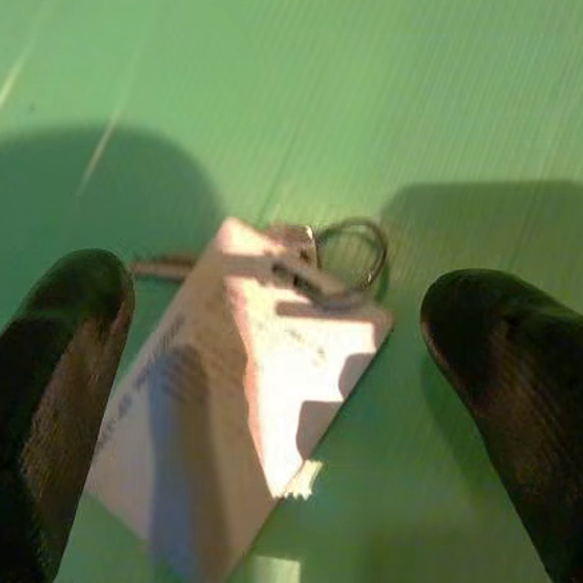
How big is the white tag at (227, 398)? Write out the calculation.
Physical span ≈ 6.8 cm
Edge pixels: (139, 536), (312, 268)
Span in the image = √((312 − 139)² + (536 − 268)²) = 319 px
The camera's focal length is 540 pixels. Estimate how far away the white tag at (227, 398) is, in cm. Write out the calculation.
Depth = focal length × physical span / span in the image = 540 × 6.8 / 319 = 11.5 cm
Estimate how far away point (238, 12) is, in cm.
15.0
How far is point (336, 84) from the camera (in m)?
0.137
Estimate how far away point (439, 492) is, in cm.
10.5
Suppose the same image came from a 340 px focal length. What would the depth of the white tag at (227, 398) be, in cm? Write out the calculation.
Depth = focal length × physical span / span in the image = 340 × 6.8 / 319 = 7.2 cm
